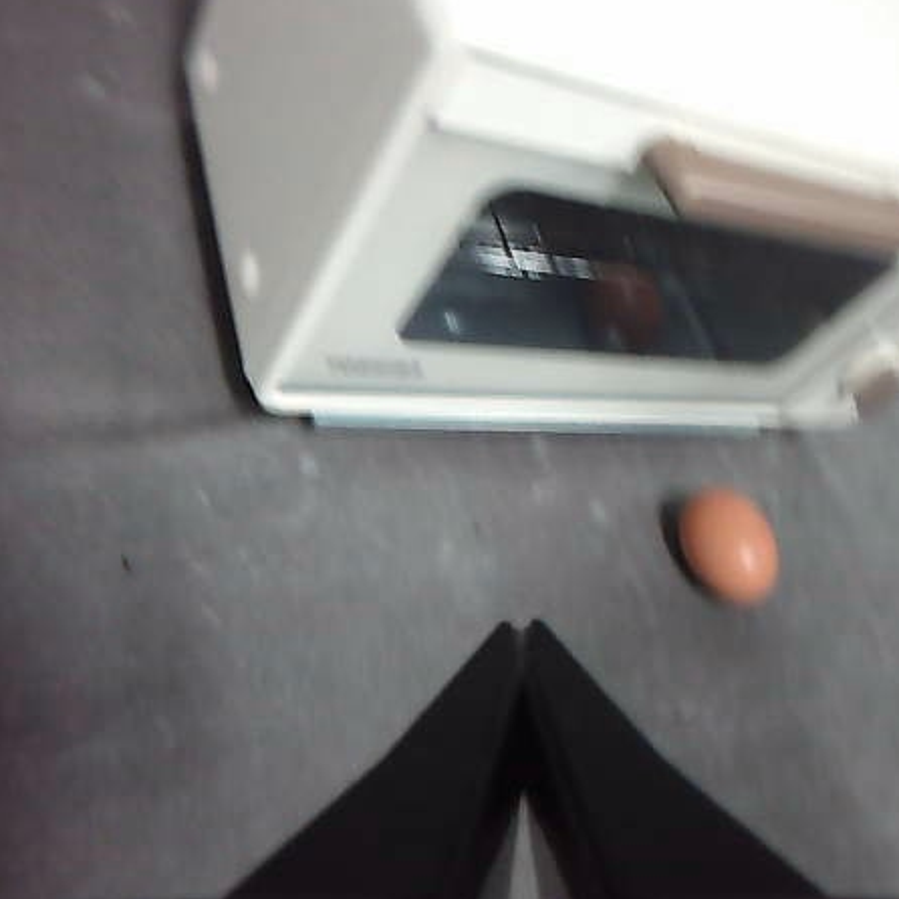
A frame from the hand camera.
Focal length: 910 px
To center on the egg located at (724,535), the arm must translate right.
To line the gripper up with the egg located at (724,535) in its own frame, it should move 9.8cm to the right and 13.6cm down.
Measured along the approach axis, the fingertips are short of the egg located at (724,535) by 29.7cm.
